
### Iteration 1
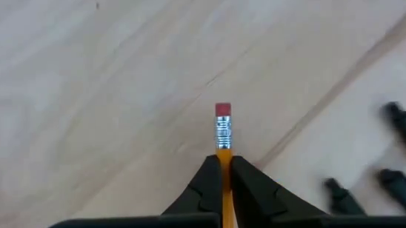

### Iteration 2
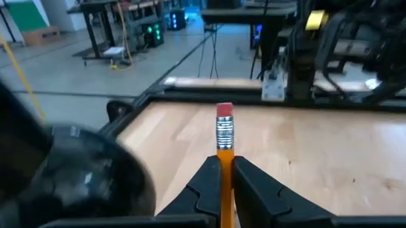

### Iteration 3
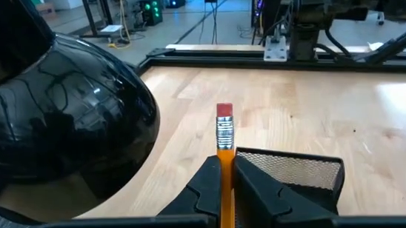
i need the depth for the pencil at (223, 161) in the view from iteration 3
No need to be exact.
0.10 m.

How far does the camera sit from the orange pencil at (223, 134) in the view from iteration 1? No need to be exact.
0.10 m.

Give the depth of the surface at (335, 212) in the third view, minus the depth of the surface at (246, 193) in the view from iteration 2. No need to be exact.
0.15 m.

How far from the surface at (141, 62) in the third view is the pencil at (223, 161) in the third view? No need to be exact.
0.54 m.

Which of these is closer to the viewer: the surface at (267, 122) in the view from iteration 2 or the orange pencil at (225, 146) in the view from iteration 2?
The orange pencil at (225, 146) in the view from iteration 2.

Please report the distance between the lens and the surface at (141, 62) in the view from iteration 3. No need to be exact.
0.60 m.

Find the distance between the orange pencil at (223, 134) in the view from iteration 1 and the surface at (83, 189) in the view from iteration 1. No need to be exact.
0.08 m.

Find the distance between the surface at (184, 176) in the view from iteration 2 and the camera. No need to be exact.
0.37 m.

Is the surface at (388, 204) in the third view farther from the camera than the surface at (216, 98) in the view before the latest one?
No.

